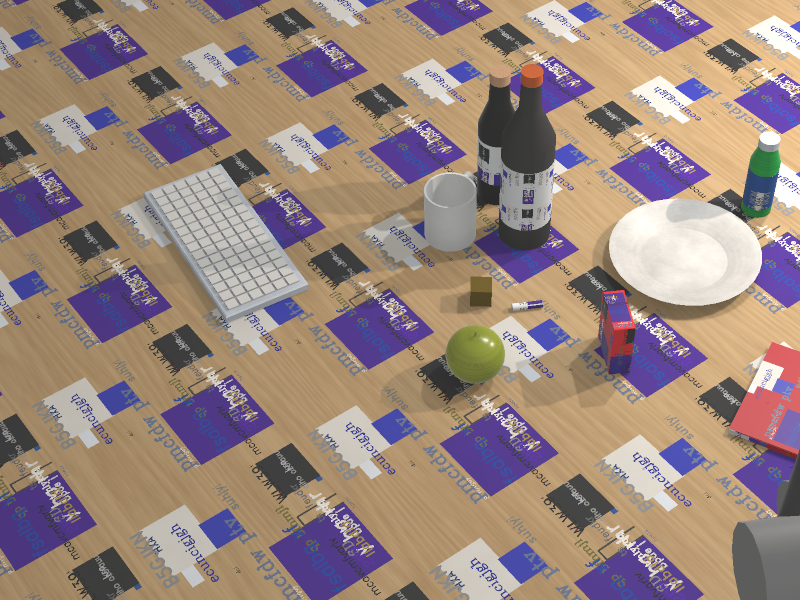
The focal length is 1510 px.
The mug at x=450, y=211 and the box at x=616, y=332 sit about 0.32 m from each other.
In camera coordinates, point x=647, y=242 has a depth of 2.22 m.
The distance from the camera to the bottle at x=493, y=134 is 2.19 m.
With point x=245, y=456 set to zero depth, point x=555, y=111 sits at 0.46 m.
Point x=555, y=111 and the bottle at x=493, y=134 are 0.28 m apart.
The camera is separated from the box at x=616, y=332 by 1.99 m.
Measured from the camera, point x=670, y=217 is 2.24 m away.
